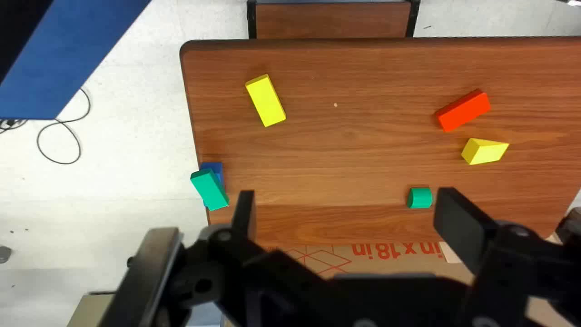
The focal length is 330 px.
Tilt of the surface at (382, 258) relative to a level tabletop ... 82°
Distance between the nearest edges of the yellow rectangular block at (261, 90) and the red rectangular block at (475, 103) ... 20.1 centimeters
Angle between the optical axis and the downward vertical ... 35°
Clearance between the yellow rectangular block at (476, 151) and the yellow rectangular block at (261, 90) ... 26.1 centimeters
